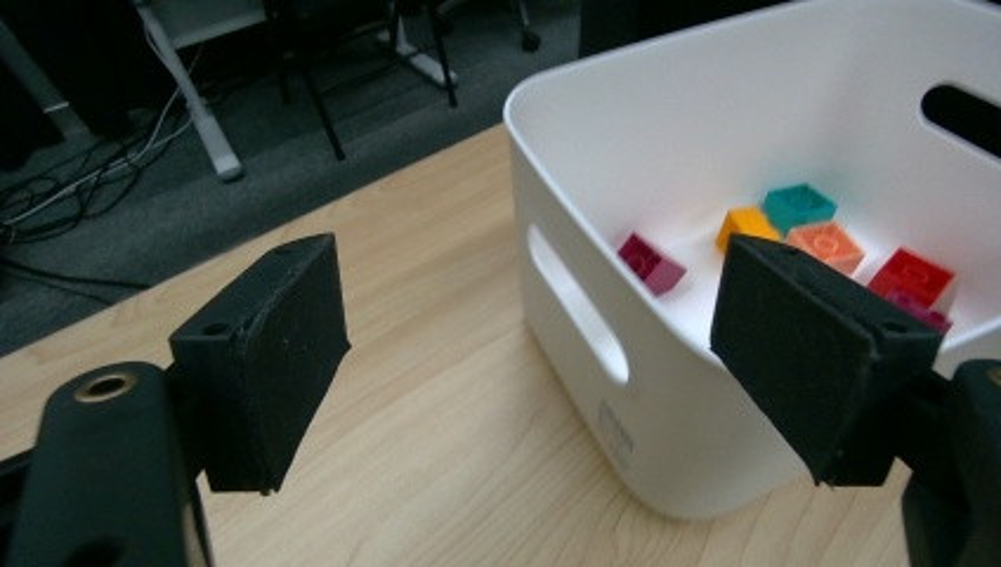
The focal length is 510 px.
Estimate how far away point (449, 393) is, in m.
0.297
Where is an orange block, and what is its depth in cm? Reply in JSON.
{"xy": [822, 239], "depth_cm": 32.1}
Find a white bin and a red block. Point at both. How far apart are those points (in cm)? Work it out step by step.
White bin: pixel (759, 102), depth ≈ 30.9 cm
Red block: pixel (657, 270), depth ≈ 30.8 cm
Gap across the image ≈ 12.0 cm
Depth gap = 30.9 - 30.8 = 0.1 cm
Straight-line distance = sqrt(gap across the image^2 + depth gap^2) = sqrt(12.0^2 + 0.1^2) = 12.0 cm
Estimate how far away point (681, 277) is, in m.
0.322
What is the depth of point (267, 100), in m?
1.853
